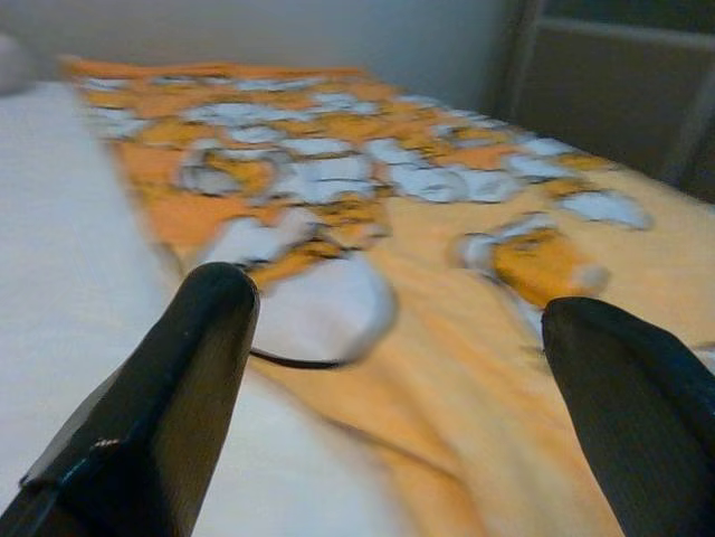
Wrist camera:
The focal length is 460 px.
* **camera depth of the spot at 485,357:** 331 millimetres.
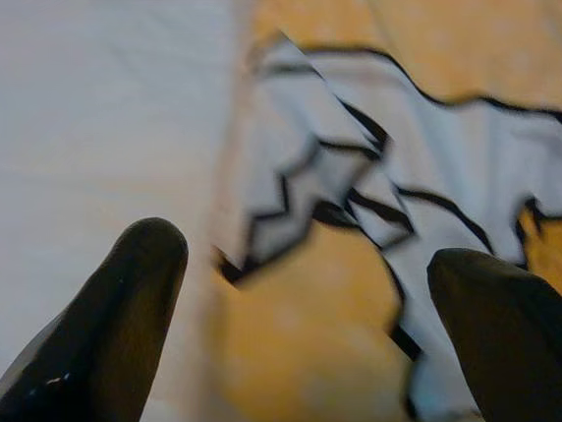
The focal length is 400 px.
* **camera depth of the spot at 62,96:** 239 millimetres.
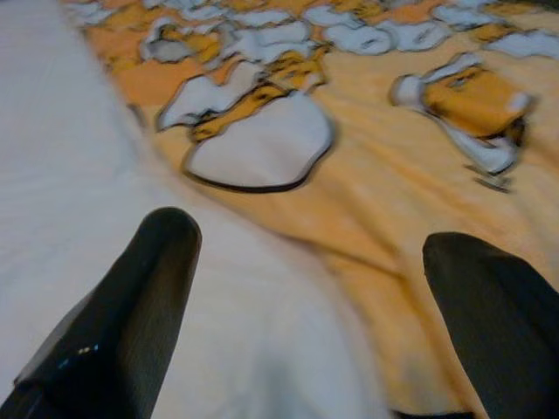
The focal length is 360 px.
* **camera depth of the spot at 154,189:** 323 millimetres.
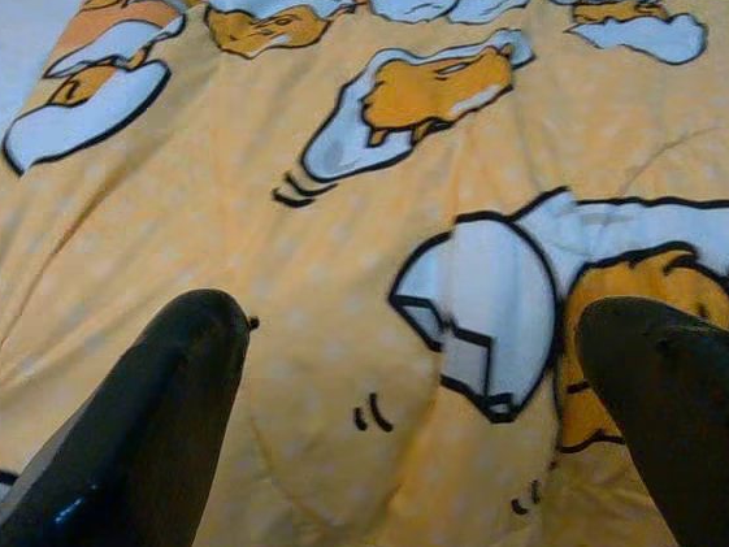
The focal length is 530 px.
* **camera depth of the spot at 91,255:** 287 millimetres.
